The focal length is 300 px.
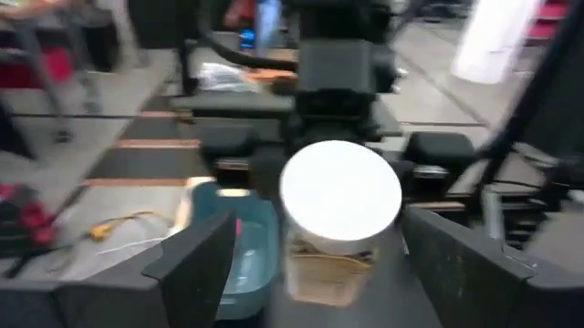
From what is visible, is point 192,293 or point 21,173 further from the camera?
point 21,173

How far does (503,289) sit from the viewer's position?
62mm

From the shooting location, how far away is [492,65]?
3880 millimetres

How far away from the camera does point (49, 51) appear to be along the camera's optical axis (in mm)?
2505

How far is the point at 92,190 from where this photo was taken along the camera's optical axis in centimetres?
200.9

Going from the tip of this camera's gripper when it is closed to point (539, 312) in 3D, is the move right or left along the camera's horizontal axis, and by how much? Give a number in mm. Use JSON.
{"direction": "right", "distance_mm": 35}

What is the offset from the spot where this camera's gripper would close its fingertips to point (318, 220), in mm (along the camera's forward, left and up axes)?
(1, 1, -1)

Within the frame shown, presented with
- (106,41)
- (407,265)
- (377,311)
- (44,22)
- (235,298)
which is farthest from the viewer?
(106,41)

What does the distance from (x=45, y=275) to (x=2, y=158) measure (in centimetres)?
137.5

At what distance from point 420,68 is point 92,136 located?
166.49 inches

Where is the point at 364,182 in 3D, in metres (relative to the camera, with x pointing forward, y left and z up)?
(0.120, -0.028, -0.006)

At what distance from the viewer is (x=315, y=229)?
109mm

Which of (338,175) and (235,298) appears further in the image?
(235,298)

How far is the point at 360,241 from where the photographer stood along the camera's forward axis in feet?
0.35

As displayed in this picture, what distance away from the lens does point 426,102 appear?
3393 millimetres

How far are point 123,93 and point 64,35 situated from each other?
72.7 centimetres

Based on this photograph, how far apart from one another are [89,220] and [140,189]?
1.142 ft

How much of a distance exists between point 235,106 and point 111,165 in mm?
1776

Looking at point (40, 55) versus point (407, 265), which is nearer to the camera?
point (407, 265)

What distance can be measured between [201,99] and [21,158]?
7.248 feet

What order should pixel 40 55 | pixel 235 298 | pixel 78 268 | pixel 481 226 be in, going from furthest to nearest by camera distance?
pixel 40 55 > pixel 78 268 > pixel 481 226 > pixel 235 298

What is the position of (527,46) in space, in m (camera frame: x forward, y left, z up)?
(4.641, -3.703, 1.920)

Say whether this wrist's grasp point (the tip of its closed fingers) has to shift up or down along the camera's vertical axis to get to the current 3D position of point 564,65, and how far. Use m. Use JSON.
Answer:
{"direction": "up", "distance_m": 0.216}

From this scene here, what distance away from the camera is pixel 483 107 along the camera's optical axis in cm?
337.8

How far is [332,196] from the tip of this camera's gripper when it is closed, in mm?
11

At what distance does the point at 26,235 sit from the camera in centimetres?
148.6

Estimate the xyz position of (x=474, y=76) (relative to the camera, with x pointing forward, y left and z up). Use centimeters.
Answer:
(402.3, -246.3, 124.8)
